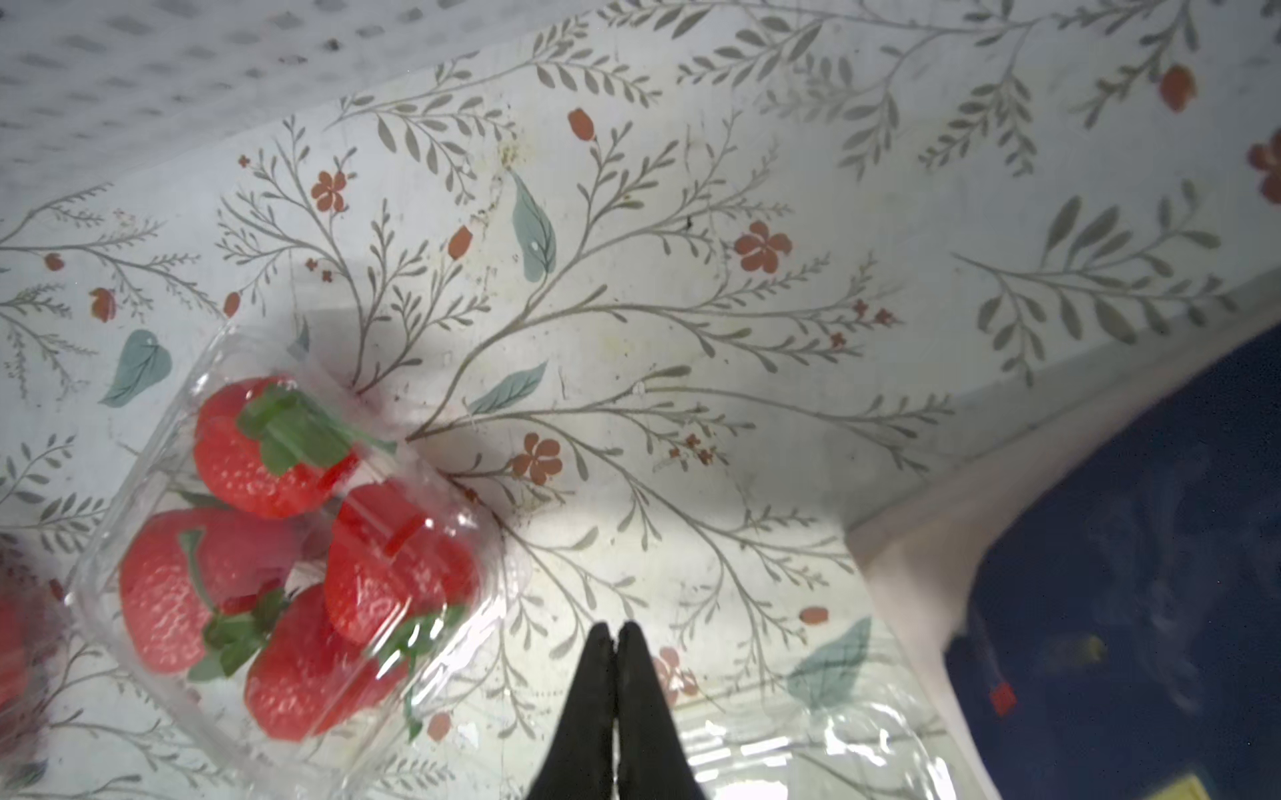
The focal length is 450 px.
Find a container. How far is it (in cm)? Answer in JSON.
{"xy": [247, 515], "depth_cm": 12.0}
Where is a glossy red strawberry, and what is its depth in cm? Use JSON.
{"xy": [273, 451], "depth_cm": 11.7}
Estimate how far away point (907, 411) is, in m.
0.129
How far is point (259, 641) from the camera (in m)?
0.123
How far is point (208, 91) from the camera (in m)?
0.150
